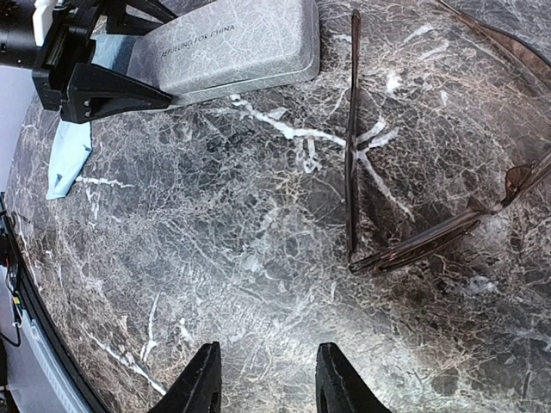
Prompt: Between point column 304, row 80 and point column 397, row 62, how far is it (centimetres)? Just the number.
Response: 5.8

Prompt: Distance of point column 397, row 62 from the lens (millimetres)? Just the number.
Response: 149

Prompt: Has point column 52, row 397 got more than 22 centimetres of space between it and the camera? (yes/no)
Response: yes

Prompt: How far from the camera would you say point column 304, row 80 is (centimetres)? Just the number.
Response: 16.8

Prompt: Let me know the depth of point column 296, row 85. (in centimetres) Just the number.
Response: 17.8

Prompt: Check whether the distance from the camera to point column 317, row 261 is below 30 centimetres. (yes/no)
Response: yes

